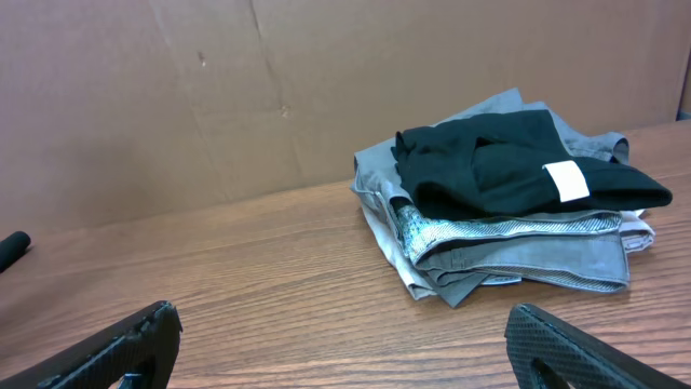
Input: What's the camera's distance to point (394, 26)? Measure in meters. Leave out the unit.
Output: 0.534
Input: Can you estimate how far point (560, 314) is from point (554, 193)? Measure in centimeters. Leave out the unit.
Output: 10.3
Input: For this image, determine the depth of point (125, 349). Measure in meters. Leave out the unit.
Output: 0.072
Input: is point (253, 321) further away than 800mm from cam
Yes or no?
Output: No
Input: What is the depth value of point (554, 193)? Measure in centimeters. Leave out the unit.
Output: 29.4
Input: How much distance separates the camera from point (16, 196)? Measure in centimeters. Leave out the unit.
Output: 66.0
